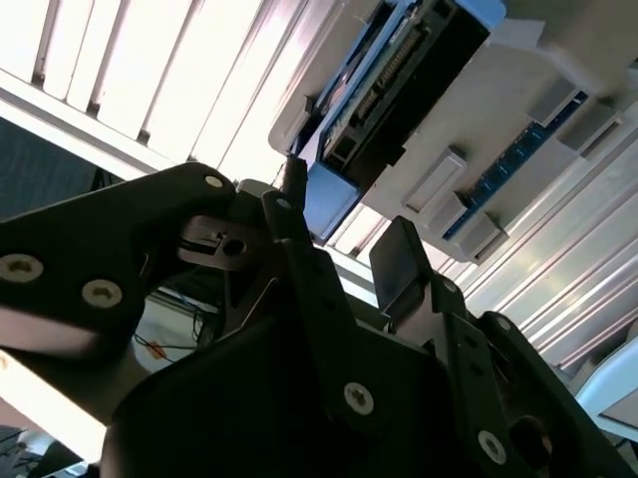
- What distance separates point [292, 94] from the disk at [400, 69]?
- 15.9cm
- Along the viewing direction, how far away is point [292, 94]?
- 27.8cm
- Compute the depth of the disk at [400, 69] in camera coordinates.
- 13.3cm
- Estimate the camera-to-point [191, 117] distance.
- 29.4cm
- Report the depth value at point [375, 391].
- 6.8cm
